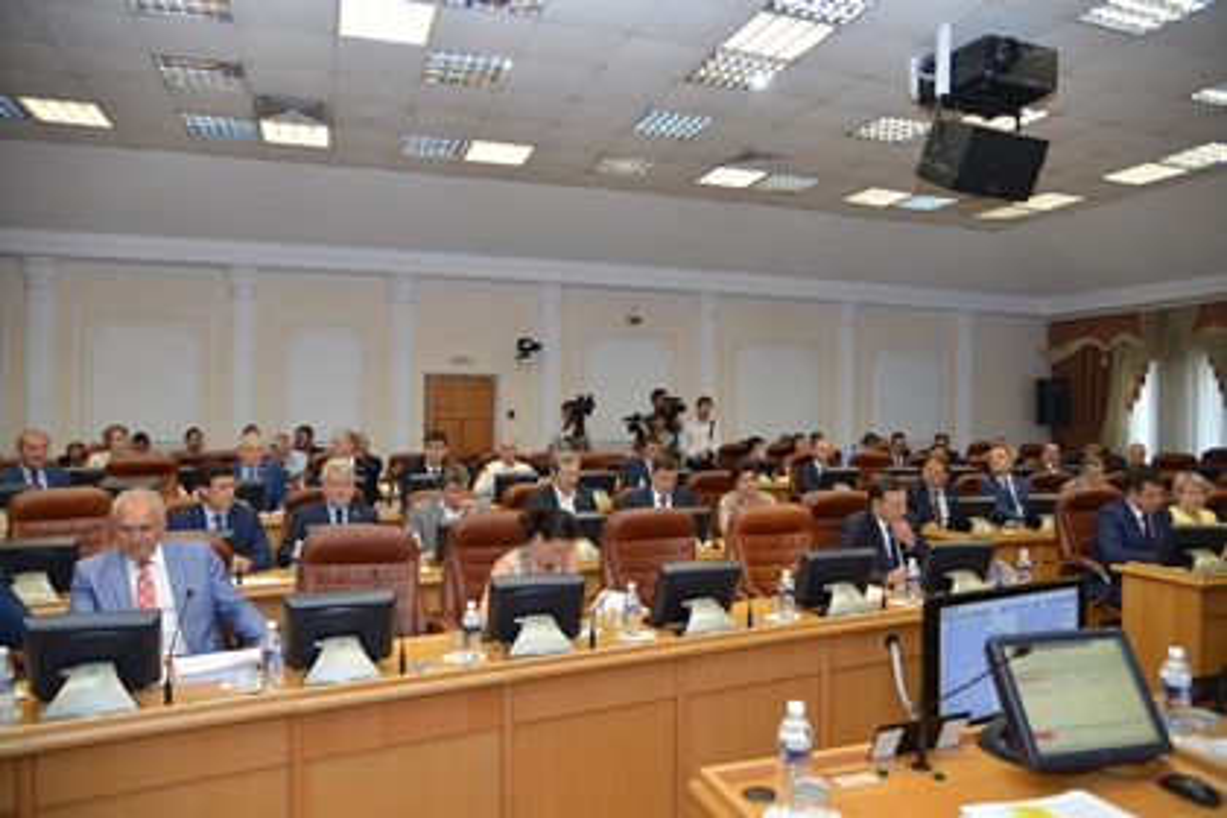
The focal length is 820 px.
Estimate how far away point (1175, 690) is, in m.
1.907
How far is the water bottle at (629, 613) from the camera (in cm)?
337.0
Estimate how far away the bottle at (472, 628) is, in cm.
304.0
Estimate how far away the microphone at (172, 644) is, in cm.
242.0
